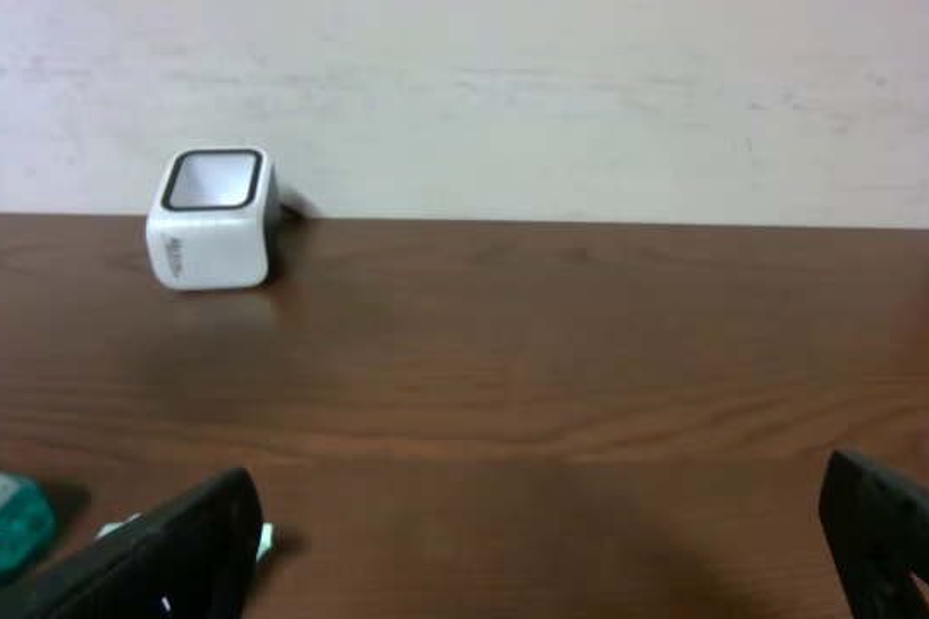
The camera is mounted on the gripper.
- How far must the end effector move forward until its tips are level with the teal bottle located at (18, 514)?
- 10.9 cm
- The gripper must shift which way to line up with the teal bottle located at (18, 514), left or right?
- Left
